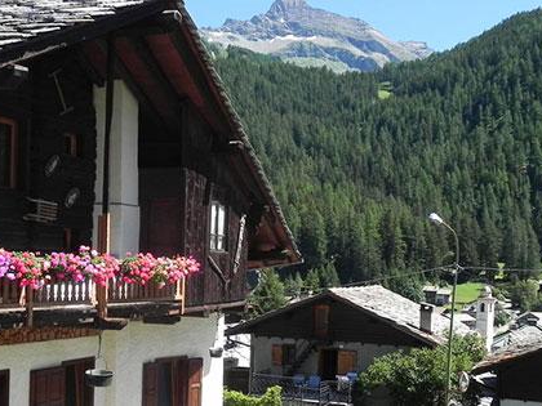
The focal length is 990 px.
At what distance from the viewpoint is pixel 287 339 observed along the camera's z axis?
4882 centimetres

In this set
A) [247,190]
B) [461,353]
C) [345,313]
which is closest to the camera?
[247,190]

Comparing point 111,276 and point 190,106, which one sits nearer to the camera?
point 111,276

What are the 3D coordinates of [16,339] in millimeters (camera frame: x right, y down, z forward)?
(-3280, 1761, 12610)

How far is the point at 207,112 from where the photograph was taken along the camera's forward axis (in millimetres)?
17025

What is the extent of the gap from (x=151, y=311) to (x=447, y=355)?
81.6 ft

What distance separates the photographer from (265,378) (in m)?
45.5

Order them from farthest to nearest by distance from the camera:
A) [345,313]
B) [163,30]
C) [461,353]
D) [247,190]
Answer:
[345,313] > [461,353] > [247,190] > [163,30]

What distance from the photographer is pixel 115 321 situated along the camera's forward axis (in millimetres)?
12945

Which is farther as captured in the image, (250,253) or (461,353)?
(461,353)

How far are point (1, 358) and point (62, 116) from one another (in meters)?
3.74

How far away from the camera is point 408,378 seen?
125 ft

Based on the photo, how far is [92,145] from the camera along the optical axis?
15.2 metres

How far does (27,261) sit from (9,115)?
116 inches

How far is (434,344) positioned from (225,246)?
2794cm

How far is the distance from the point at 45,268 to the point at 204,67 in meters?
5.41

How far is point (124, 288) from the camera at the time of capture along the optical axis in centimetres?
1371

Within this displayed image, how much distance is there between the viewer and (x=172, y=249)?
16.3m

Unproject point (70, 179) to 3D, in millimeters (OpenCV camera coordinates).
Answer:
(-2982, -345, 14579)

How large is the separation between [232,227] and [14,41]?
910 cm

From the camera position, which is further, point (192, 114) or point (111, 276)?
point (192, 114)

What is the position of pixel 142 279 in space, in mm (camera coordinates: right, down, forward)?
(-1783, 1057, 13647)

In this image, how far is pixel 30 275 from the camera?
1094 centimetres
